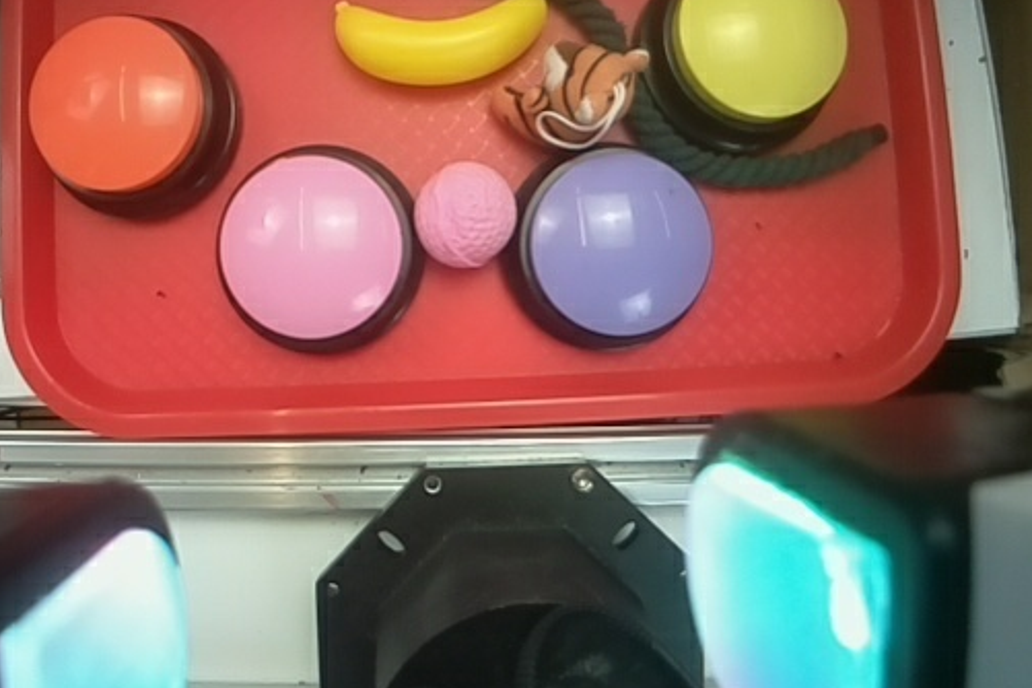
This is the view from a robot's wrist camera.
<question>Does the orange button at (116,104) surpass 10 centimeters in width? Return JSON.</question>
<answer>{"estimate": false}</answer>
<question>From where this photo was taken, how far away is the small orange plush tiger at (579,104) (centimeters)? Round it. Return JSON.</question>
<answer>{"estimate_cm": 24}</answer>
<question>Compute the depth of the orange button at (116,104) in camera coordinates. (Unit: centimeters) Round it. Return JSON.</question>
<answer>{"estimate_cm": 26}</answer>
